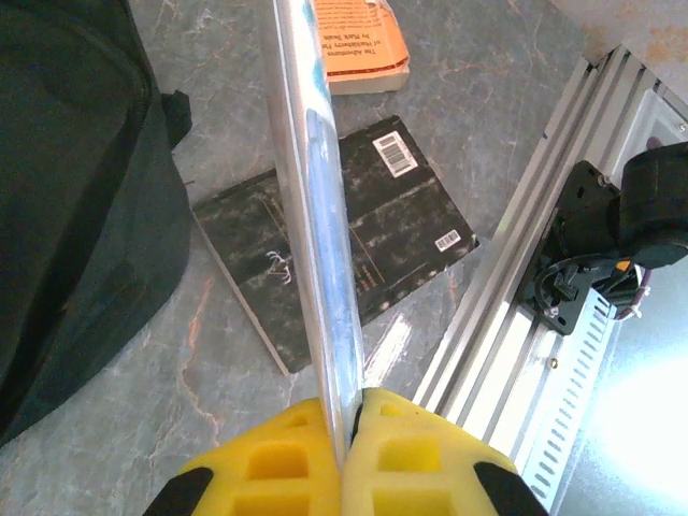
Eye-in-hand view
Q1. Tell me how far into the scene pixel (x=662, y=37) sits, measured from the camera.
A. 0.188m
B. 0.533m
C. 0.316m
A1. B

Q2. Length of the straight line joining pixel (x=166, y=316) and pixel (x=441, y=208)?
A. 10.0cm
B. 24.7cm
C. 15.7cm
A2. B

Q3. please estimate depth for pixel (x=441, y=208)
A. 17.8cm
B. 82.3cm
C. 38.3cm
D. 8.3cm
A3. C

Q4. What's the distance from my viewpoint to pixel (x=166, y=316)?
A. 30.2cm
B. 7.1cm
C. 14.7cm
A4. A

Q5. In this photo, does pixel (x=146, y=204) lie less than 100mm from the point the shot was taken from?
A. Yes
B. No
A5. B

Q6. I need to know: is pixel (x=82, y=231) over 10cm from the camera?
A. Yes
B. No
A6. A

